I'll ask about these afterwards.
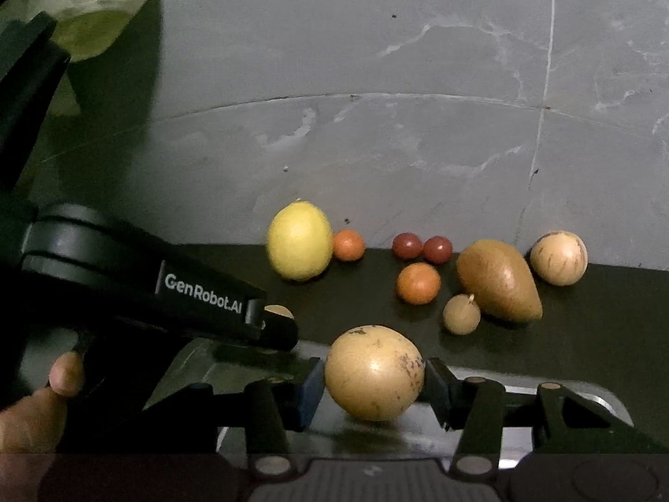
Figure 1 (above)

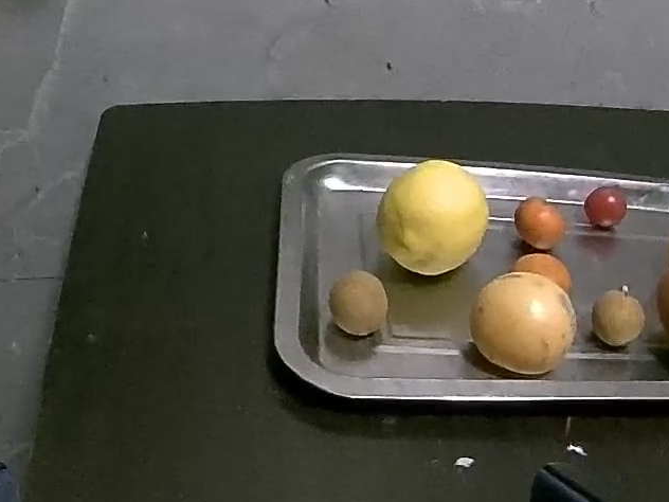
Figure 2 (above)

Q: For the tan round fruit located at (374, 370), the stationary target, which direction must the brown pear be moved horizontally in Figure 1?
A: left
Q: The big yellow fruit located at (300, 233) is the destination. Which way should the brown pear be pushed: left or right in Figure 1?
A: left
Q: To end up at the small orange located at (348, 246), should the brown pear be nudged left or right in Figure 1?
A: left
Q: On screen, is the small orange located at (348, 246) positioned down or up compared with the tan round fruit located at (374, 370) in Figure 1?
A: up
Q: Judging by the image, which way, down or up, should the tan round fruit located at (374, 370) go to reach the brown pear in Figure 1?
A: up
